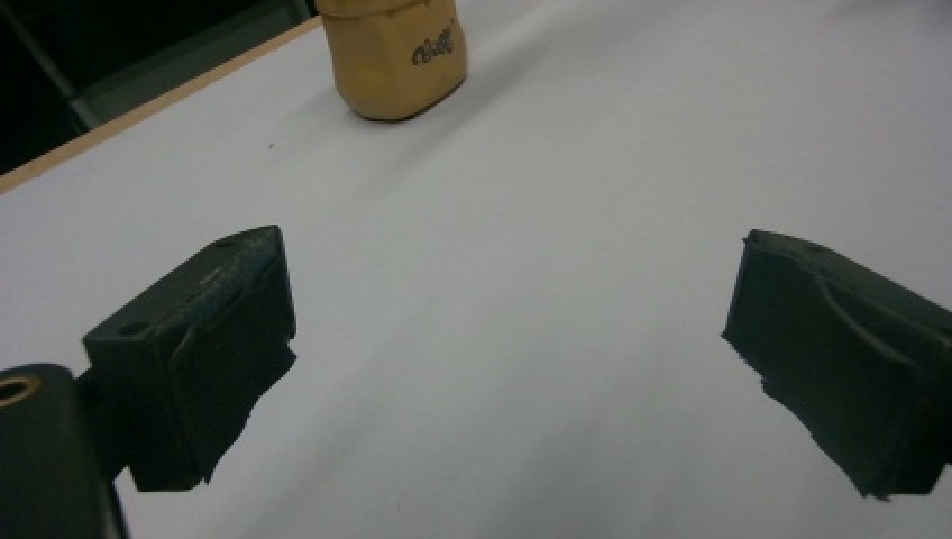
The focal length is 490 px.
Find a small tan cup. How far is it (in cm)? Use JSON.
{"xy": [394, 39], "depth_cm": 25.9}
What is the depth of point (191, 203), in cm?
27.1
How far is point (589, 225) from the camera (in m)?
0.202
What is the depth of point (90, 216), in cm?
28.0
